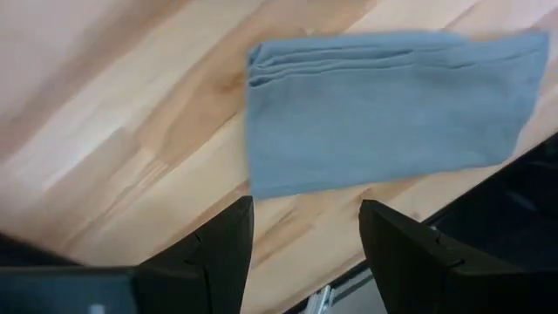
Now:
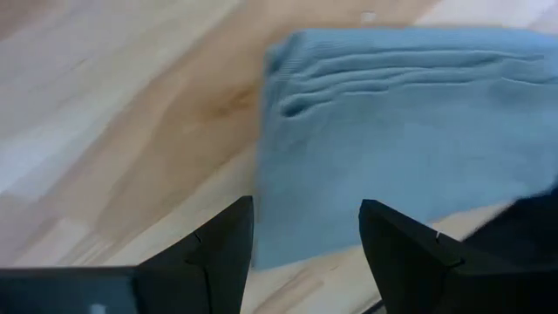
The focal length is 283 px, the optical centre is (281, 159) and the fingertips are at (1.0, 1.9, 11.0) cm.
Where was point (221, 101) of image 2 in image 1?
[225, 81]
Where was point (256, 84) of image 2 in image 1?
[243, 71]
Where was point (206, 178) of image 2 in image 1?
[218, 128]
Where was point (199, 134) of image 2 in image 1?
[214, 102]
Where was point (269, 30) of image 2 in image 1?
[253, 40]
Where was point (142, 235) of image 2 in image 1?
[184, 162]
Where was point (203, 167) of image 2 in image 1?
[217, 121]
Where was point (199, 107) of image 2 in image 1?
[213, 85]
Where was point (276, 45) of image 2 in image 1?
[251, 49]
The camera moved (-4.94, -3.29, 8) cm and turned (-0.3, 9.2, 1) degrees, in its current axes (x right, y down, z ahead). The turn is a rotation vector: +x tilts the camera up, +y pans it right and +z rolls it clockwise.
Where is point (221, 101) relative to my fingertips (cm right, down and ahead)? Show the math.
Same point in image 1: (225, 81)
Lens distortion: small
With the camera's turn undone = (225, 81) rotated by (0.3, -9.2, -1) degrees = (174, 77)
Parallax in x = 174 - 221 = -47 px
Pixels from centre = 174 - 281 = -107 px
Depth = (focal length * move right - pixels from centre * move ahead) / parallax = (283 * (-4.94) - (-107) * 8) / (-47) = (-1398.02 - (-856)) / (-47) = -542.02 / (-47) = 11.5 cm
Right of the camera = (x - centre x) * depth / focal length = (221 - 281) * 11.5 / 283 = -2.4 cm
Down from the camera = (y - centre y) * depth / focal length = (101 - 159) * 11.5 / 283 = -2.4 cm
Offset = (right, down, depth) - fingertips = (-2.4, -2.4, 11.5) - (1.0, 1.9, 11.0) = (-3.4, -4.3, 0.5) cm
Between the fingers? no
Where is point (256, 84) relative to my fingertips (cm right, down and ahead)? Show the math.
Same point in image 1: (243, 71)
Lens distortion: small
With the camera's turn undone = (243, 71) rotated by (0.3, -9.2, -1) degrees = (194, 67)
Parallax in x = 194 - 256 = -62 px
Pixels from centre = 194 - 281 = -87 px
Depth = (focal length * move right - pixels from centre * move ahead) / parallax = (283 * (-4.94) - (-87) * 8) / (-62) = (-1398.02 - (-696)) / (-62) = -702.02 / (-62) = 11.3 cm
Right of the camera = (x - centre x) * depth / focal length = (256 - 281) * 11.3 / 283 = -1.0 cm
Down from the camera = (y - centre y) * depth / focal length = (84 - 159) * 11.3 / 283 = -3.0 cm
Offset = (right, down, depth) - fingertips = (-1.0, -3.0, 11.3) - (1.0, 1.9, 11.0) = (-2.0, -4.9, 0.3) cm
Between the fingers? no
